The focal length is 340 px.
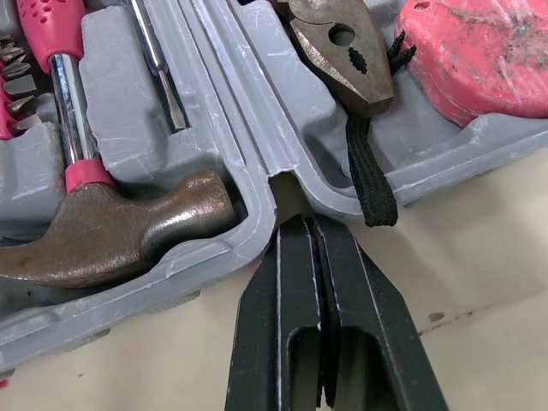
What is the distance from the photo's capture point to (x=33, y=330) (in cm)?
7.6

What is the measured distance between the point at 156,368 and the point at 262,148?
2.72 inches

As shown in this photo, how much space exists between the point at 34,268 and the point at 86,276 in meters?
0.01

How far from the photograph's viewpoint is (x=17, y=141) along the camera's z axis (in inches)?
4.06

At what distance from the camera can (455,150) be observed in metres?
0.09

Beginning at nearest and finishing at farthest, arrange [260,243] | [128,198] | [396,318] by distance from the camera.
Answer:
[396,318], [260,243], [128,198]

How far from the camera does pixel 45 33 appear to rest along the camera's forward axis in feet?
0.39

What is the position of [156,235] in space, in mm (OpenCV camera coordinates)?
(-31, 8, 87)

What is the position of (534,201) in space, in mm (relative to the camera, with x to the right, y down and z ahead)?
(79, -1, 101)

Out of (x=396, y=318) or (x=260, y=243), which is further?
(x=260, y=243)

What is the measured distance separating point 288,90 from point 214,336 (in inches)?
3.05

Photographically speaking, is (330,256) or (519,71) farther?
(519,71)

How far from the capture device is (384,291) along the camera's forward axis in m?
0.07

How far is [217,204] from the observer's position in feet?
0.29

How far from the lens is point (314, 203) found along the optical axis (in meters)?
0.09

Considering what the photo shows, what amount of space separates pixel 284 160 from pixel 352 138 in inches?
0.88

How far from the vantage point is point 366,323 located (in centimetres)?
5.8

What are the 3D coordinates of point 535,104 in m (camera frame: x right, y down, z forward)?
(0.073, -0.029, 0.093)

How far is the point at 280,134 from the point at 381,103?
34 millimetres

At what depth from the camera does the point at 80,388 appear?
3.62 inches

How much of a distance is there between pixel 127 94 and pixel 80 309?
0.07m

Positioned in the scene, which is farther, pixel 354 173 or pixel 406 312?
pixel 354 173

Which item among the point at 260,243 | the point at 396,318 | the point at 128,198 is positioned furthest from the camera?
the point at 128,198
